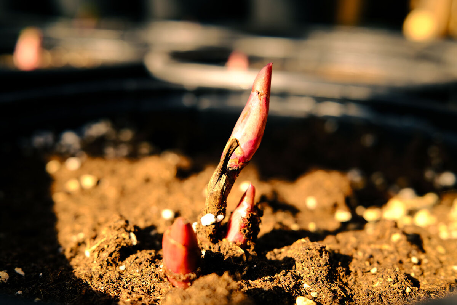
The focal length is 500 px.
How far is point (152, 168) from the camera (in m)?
0.24
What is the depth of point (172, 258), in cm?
15.0
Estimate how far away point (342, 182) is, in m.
0.23
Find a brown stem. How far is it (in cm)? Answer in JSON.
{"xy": [218, 192], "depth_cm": 16.1}
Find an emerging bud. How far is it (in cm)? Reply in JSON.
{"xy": [251, 120], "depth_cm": 14.9}
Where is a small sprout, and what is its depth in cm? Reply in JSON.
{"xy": [181, 252], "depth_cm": 14.8}
